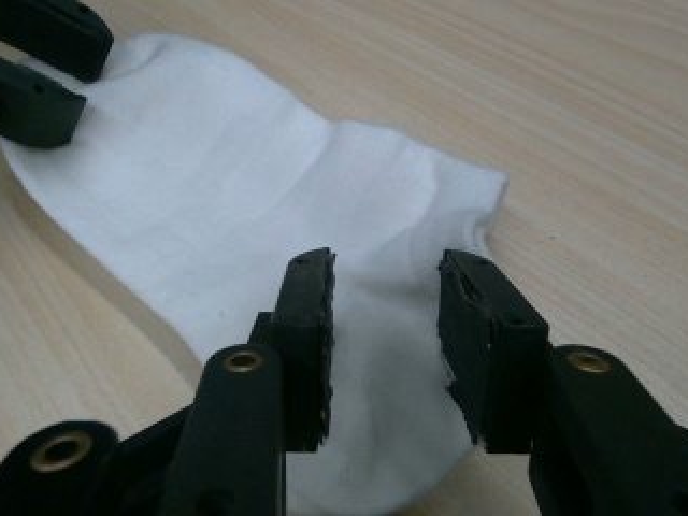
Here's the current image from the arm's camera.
Can you tell how far the sock at x=213, y=183 is from the camera? Report lengths in m. Answer: 0.150
How far is the sock at x=213, y=183 to the point at x=545, y=463? Report lengths in m. Answer: 0.121
what is distance between the point at x=188, y=422 and the point at x=166, y=357
Report lengths in m. Answer: 0.075
Estimate how far from the lens the point at x=188, y=422 is. Report lengths in m. Answer: 0.056
What's the z-distance of the point at x=276, y=373 from the camera? Report lengths in m. Answer: 0.065
Work out how far the point at x=170, y=123 is from the point at x=605, y=381. Report lengths in m. Answer: 0.148
Estimate, in the real 3D scene, the distance from the point at x=276, y=373 to the point at x=682, y=179. Report lengths in m. Answer: 0.141
